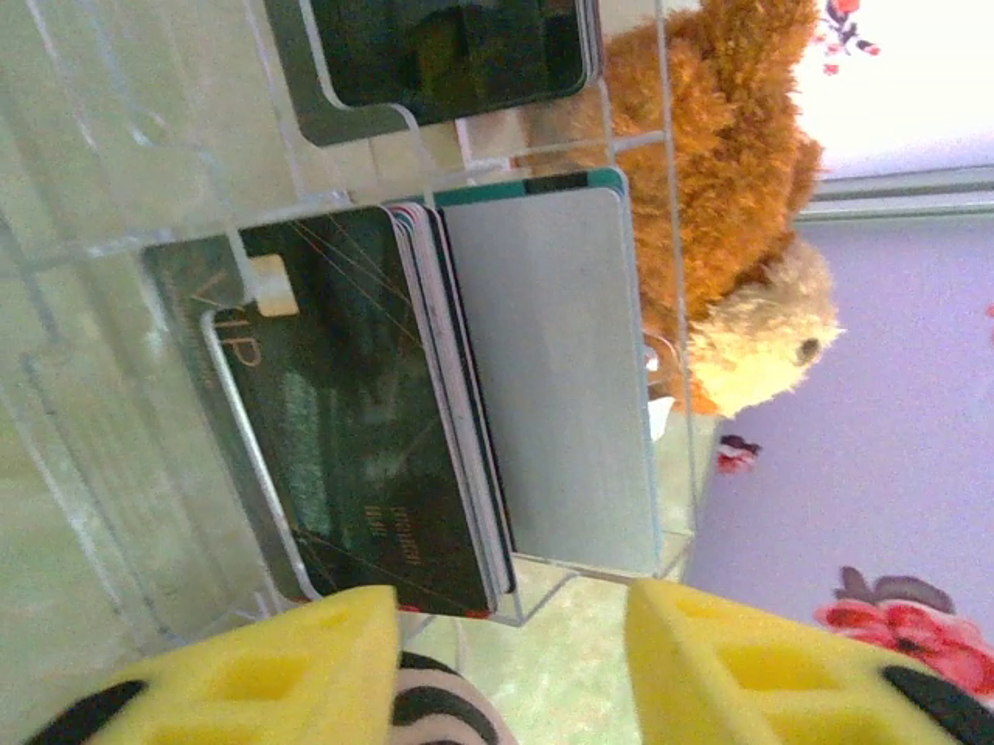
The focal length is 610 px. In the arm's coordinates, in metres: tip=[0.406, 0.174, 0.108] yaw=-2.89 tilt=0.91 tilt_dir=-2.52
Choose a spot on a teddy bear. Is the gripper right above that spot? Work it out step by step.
Teddy bear: pixel (761, 317)
Spot straight below the gripper: (219, 486)
Error right in the picture ≈ 0.184 m
Error up in the picture ≈ 0.034 m
Picture right, in the arm's axes = (cos(yaw), sin(yaw)) = (cos(-2.89), sin(-2.89)) = (-0.969, -0.249)
Picture up, in the arm's axes = (-sin(yaw), cos(yaw)) = (0.249, -0.969)
Move = error right · picture right + error up · picture up = 0.184 · (-0.969, -0.249) + 0.034 · (0.249, -0.969) = (-0.170, -0.079) m
Target = tip + move = (0.406, 0.174) + (-0.170, -0.079) = (0.236, 0.095) m
Length of the move = √((-0.170)² + (-0.079)²) = 0.187 m
Lined up (within 0.02 m)? 0.187 ≥ 0.02, so no
